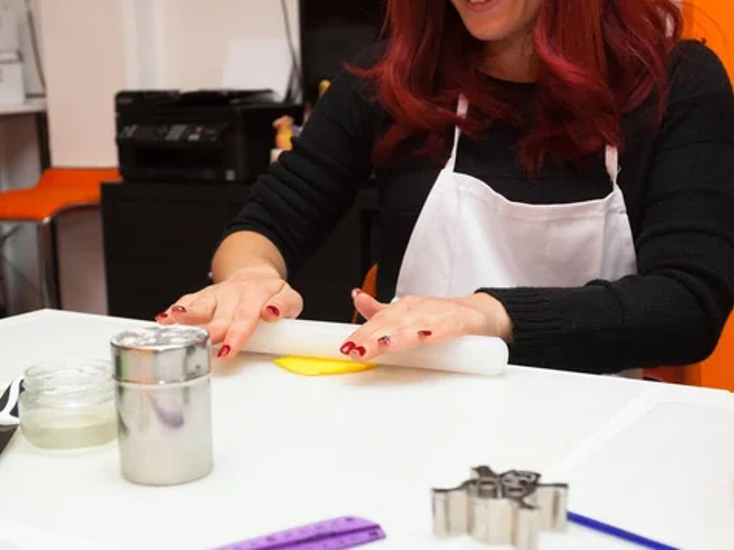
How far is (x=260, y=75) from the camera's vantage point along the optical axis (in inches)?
123

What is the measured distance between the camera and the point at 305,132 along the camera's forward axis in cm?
147

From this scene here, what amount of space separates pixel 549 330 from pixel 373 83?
567mm

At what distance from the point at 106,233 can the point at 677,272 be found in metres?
2.15

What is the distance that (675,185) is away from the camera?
1201mm

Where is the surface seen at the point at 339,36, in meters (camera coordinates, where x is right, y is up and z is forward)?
(-0.08, 0.74, 2.95)

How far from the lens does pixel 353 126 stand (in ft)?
4.71

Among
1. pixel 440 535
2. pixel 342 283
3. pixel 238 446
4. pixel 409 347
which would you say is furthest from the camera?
pixel 342 283

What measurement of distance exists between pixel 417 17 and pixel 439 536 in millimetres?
958

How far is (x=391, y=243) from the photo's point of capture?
4.59 ft

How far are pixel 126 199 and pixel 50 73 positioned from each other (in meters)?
0.80

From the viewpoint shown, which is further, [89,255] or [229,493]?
[89,255]

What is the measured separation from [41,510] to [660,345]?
0.72 metres

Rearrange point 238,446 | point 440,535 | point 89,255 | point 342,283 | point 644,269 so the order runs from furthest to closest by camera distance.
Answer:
point 89,255 > point 342,283 > point 644,269 > point 238,446 > point 440,535

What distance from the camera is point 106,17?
324 cm

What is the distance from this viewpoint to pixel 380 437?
0.74 metres

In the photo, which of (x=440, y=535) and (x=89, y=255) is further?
(x=89, y=255)

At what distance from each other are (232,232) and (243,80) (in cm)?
186

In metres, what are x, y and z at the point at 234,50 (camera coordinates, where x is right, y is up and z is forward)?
(-0.44, 0.75, 3.17)

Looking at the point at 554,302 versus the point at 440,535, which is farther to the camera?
the point at 554,302

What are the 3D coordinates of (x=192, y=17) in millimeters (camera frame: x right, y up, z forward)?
(-601, 884, 3259)

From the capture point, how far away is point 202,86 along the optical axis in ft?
10.7

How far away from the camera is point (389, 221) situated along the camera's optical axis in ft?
4.60
